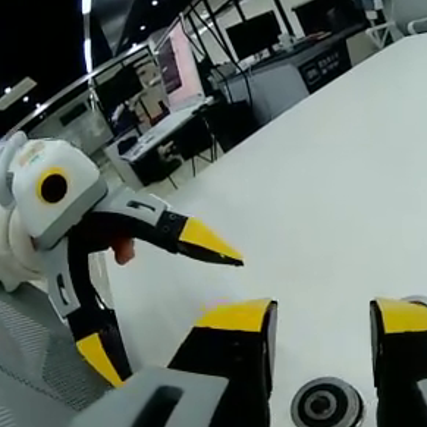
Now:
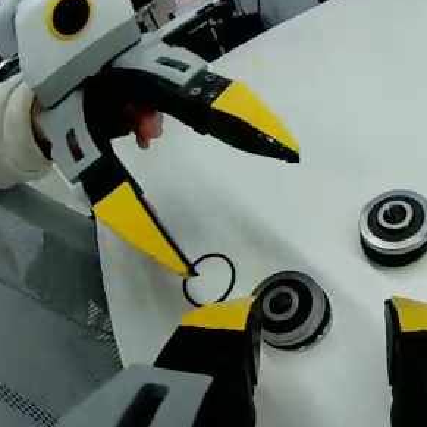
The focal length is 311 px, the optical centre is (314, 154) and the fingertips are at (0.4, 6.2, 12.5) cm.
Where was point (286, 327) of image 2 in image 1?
[325, 425]
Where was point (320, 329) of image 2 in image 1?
[355, 423]
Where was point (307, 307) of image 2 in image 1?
[343, 407]
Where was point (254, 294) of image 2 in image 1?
[294, 399]
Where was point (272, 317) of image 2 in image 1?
[313, 416]
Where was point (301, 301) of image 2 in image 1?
[338, 403]
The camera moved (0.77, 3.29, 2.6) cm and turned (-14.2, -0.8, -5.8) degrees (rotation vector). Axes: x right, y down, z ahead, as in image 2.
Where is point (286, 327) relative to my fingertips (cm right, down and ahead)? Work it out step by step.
Same point in image 1: (325, 425)
Lens distortion: too large to triangulate
Depth by eye ≈ 13.1 cm
Right of the camera ≈ -1.3 cm
Down from the camera ≈ 8.2 cm
Offset = (right, down, depth) - fingertips = (-1.3, 8.2, 13.1) - (0.4, 6.2, 12.5) = (-1.7, 2.0, 0.6) cm
Between the fingers? no
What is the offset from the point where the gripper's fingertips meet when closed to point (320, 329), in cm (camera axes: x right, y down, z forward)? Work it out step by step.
Same point in image 1: (355, 423)
Lens distortion: too large to triangulate
Depth by eye ≈ 13.3 cm
Right of the camera ≈ 0.3 cm
Down from the camera ≈ 8.4 cm
Offset = (right, down, depth) - fingertips = (0.3, 8.4, 13.3) - (0.4, 6.2, 12.5) = (-0.1, 2.2, 0.8) cm
Between the fingers? no
